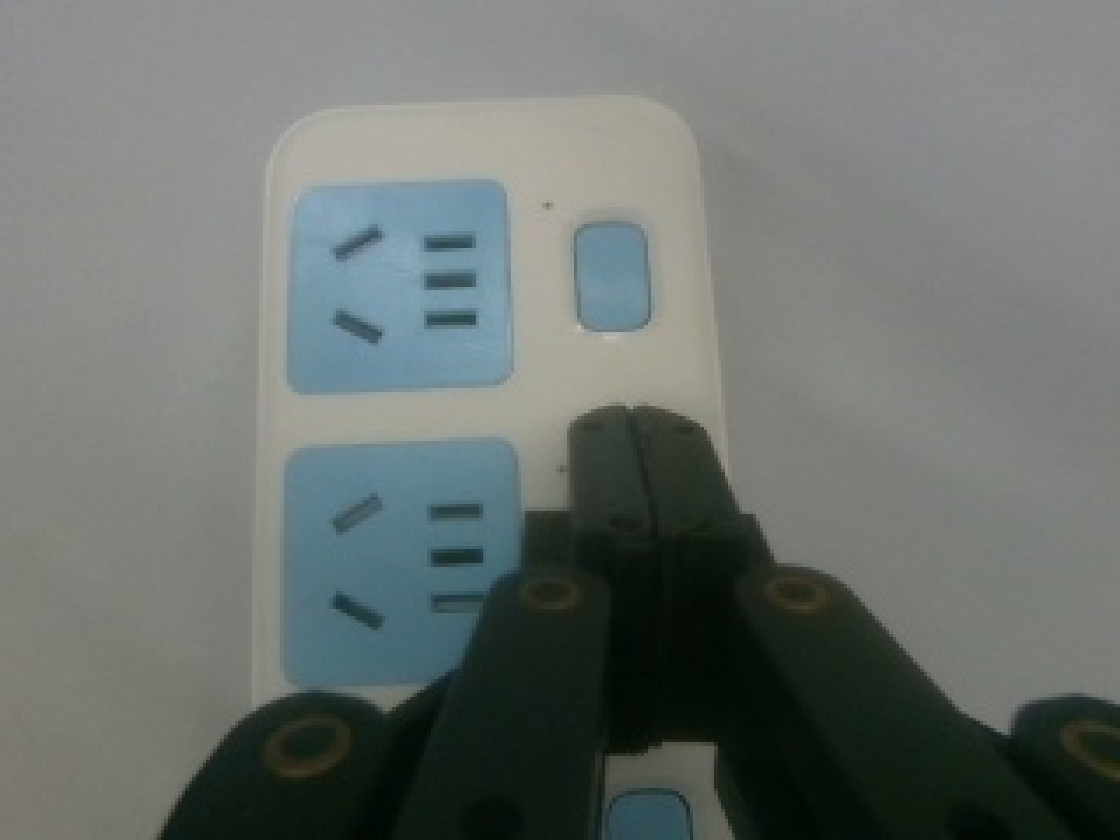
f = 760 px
the end socket physical width ... 34mm
point-to-point distance the power strip located at (x=400, y=148)–the end socket located at (x=400, y=281) ... 23mm
the end socket distance from viewpoint ... 118mm
